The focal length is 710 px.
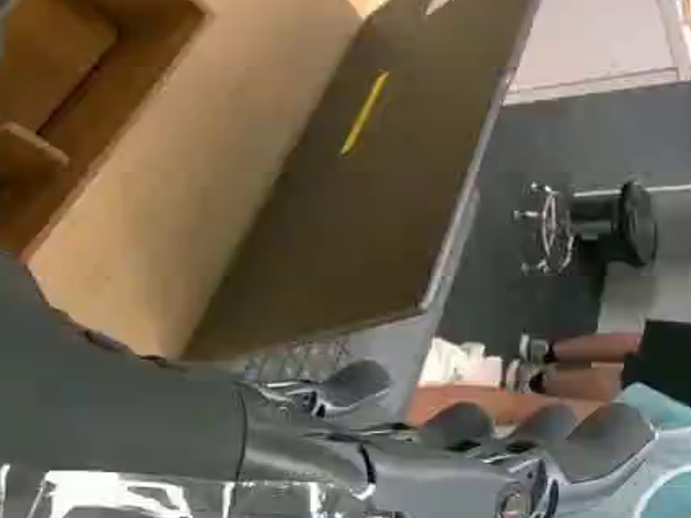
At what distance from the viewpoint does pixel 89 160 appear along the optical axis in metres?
0.282

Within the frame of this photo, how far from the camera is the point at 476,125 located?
326 millimetres

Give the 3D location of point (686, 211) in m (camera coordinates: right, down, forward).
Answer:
(1.422, -0.195, 2.760)

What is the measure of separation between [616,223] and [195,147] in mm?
2508

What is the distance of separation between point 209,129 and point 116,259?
0.107 m

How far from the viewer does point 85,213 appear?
1.408 feet

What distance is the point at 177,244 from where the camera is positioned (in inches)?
18.59

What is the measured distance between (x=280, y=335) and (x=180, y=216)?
0.148 m

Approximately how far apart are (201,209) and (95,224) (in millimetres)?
73

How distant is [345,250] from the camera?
35.4cm

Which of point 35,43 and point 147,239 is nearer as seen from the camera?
point 35,43

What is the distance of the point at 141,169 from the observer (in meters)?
0.452

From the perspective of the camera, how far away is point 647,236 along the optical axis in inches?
109.59

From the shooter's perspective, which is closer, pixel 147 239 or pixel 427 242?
pixel 427 242

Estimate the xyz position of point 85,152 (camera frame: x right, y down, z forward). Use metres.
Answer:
(-0.098, -0.041, 0.290)

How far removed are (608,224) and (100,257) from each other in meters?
2.591

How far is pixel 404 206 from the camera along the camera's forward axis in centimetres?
33.6

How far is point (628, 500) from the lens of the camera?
757 millimetres

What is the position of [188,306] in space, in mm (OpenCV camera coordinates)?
(-97, 30, 477)

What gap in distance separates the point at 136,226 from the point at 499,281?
2.033 metres

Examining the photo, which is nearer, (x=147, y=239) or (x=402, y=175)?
(x=402, y=175)
